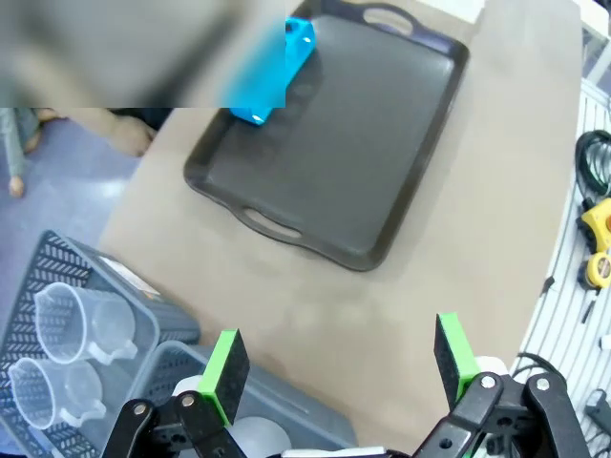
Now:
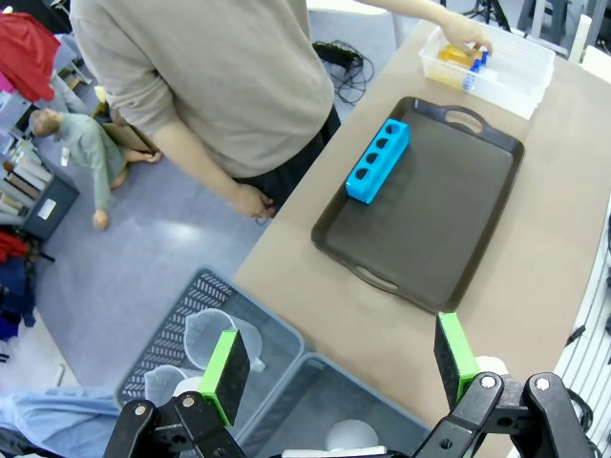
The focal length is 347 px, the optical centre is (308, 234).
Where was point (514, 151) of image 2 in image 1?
[455, 56]
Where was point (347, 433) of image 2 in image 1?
[244, 439]
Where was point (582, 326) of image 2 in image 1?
[551, 278]
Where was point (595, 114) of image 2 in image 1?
[556, 27]
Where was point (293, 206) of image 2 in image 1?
[167, 138]
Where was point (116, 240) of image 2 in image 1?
[33, 207]
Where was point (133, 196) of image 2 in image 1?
[46, 156]
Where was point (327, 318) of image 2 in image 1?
[210, 281]
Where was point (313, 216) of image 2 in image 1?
[190, 147]
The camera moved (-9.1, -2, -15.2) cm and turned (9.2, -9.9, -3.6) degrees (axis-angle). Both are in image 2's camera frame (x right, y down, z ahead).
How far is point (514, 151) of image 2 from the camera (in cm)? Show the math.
Match in image 1: (455, 56)
Lens distortion: too large to triangulate
Estimated depth ≈ 59.8 cm
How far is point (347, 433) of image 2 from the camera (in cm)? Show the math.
Match in image 1: (244, 439)
Lens distortion: too large to triangulate
Estimated depth ≈ 45.7 cm
